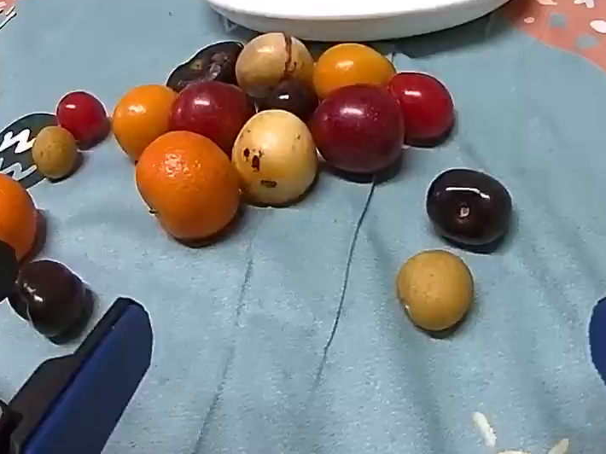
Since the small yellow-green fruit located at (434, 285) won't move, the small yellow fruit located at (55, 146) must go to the right in the image to meet it.
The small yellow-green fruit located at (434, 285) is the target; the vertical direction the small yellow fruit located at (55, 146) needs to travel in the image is down.
